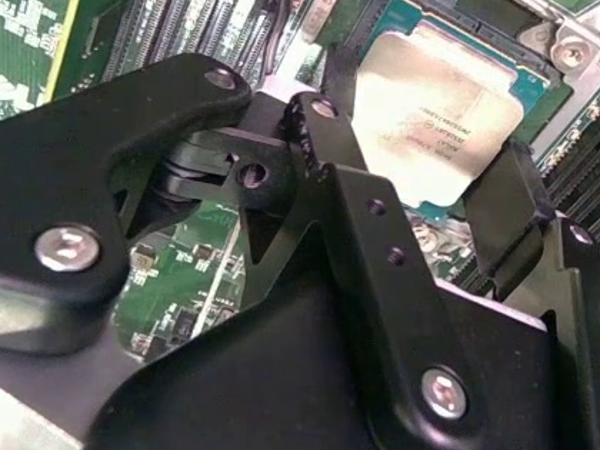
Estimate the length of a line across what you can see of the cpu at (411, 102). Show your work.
True size ≈ 4.2 cm
Opposite edges: (357, 71), (497, 152)
Size in pixels = √((497 − 357)² + (152 − 71)²) = 162 px
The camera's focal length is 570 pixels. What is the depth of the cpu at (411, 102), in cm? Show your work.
Distance from the camera = focal length × true size ÷ size in pixels = 570 × 4.2 ÷ 162 = 14.8 cm
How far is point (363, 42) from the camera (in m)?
0.140
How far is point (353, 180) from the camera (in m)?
0.088
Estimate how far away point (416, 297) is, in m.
0.071
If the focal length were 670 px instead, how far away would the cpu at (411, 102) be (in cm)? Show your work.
Distance from the camera = focal length × true size ÷ size in pixels = 670 × 4.2 ÷ 162 = 17.4 cm
